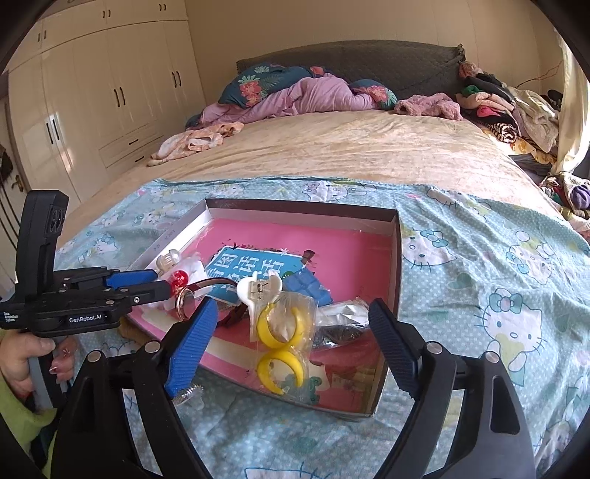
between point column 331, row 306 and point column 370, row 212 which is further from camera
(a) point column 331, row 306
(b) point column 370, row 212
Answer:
b
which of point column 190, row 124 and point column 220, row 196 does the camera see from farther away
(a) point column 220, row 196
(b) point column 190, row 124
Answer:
b
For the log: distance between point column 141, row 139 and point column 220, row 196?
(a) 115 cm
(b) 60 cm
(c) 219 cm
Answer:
c
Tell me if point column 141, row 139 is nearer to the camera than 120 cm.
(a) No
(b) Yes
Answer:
a
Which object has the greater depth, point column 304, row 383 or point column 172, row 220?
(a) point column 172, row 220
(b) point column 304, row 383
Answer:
a
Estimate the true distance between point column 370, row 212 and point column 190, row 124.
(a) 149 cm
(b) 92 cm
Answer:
a
